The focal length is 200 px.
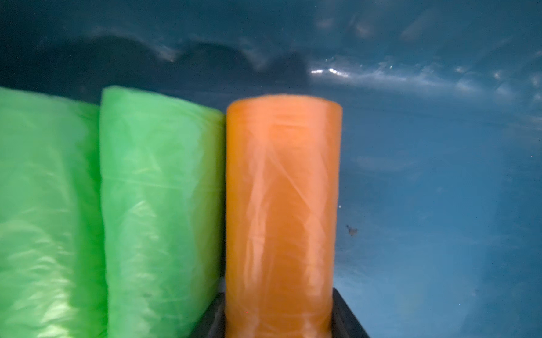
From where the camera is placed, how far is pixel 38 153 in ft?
0.209

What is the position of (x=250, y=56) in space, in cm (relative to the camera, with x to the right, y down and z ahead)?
(-0.9, -4.7, 9.4)

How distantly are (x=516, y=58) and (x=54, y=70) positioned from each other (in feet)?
0.639

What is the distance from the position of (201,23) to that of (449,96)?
121 millimetres

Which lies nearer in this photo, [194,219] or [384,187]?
[194,219]

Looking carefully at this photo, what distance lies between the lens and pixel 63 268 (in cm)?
6.7

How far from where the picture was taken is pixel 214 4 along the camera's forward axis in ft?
0.247

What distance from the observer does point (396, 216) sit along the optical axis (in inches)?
4.29

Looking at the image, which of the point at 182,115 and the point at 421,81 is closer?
the point at 182,115

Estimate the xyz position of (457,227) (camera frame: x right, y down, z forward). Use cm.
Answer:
(10.4, 3.0, 11.2)

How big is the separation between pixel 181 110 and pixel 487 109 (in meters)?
0.146

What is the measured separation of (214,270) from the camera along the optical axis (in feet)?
0.253

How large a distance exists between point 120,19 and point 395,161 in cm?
13.4

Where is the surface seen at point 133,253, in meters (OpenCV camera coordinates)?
(-0.045, 0.026, 0.066)

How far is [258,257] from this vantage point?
0.061 m

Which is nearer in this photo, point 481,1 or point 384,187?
point 481,1

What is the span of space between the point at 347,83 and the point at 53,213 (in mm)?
123

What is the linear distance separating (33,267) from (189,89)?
0.265 feet

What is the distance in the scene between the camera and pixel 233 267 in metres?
0.066

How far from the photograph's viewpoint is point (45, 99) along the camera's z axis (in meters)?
0.063

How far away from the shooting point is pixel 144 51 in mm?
92
